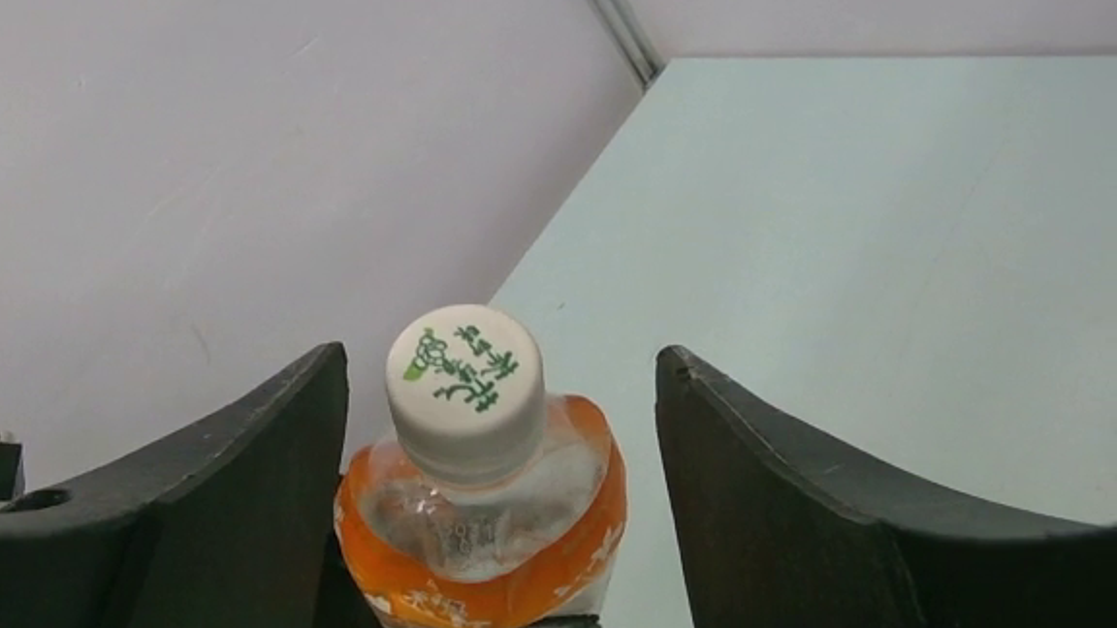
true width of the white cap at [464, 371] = 3.0 cm
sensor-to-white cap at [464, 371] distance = 14.6 cm
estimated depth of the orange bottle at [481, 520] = 16.3 cm
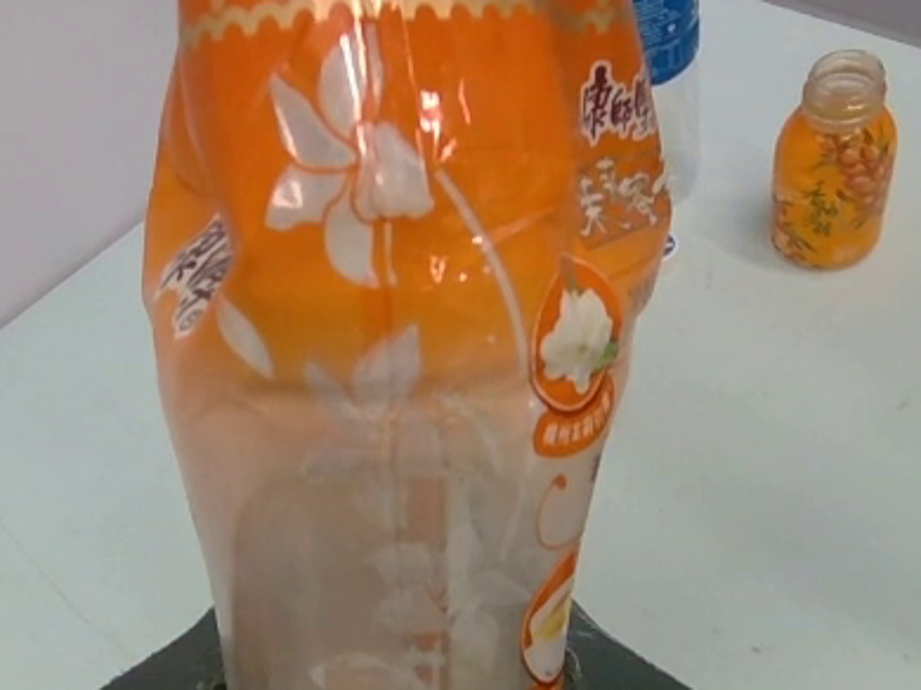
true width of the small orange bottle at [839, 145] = 6.1 cm
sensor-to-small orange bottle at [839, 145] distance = 48.4 cm
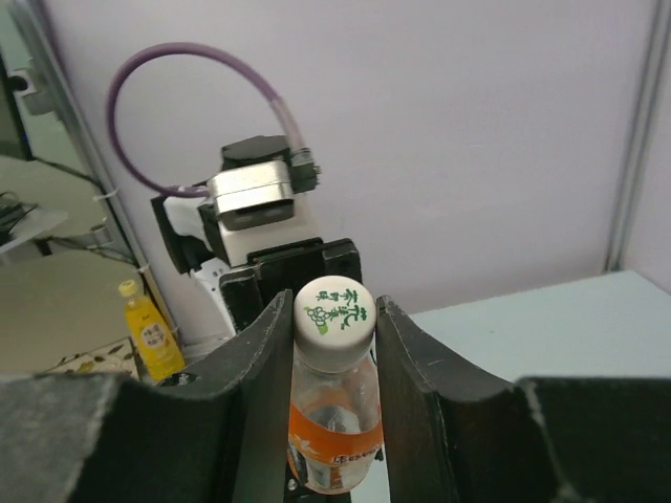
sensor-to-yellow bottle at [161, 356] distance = 79.8 cm
